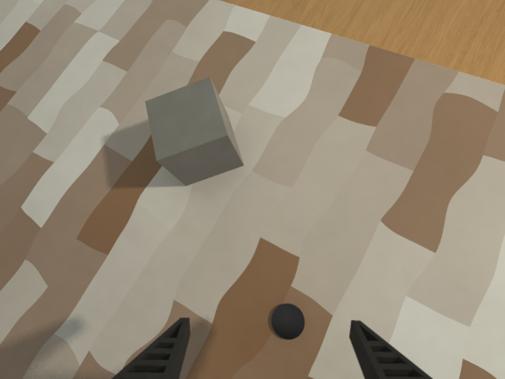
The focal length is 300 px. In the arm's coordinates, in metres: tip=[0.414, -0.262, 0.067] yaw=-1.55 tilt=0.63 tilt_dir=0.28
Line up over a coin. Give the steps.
Coin: at (287, 321)
Where the gripper would land, going straight down: (284, 316)
Error right in the image ≈ 0.002 m
Error up in the image ≈ -0.003 m
Image right, in the arm's axes = (cos(yaw), sin(yaw)) = (cos(-1.55), sin(-1.55)) = (0.021, -1.000)
Image up, in the arm's axes = (-sin(yaw), cos(yaw)) = (1.000, 0.021)
Move = error right × image right + error up × image up = 0.002 × (0.021, -1.000) + (-0.003) × (1.000, 0.021) = (-0.003, -0.002) m
New position = tip + move = (0.414, -0.262) + (-0.003, -0.002) = (0.411, -0.264) m
Length of the move = √((-0.003)² + (-0.002)²) = 0.004 m
Lined up already (within 0.02 m)? 0.004 < 0.02, so yes
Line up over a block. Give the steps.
Block: at (193, 133)
Where the gripper would land, going straight down: (284, 316)
Error right in the image ≈ -0.051 m
Error up in the image ≈ 0.106 m
Image right, in the arm's axes = (cos(yaw), sin(yaw)) = (cos(-1.55), sin(-1.55)) = (0.021, -1.000)
Image up, in the arm's axes = (-sin(yaw), cos(yaw)) = (1.000, 0.021)
Move = error right × image right + error up × image up = -0.051 × (0.021, -1.000) + 0.106 × (1.000, 0.021) = (0.105, 0.053) m
New position = tip + move = (0.414, -0.262) + (0.105, 0.053) = (0.519, -0.209) m
Length of the move = √(0.105² + 0.053²) = 0.118 m
Lined up already (within 0.02 m)? 0.118 ≥ 0.02, so no
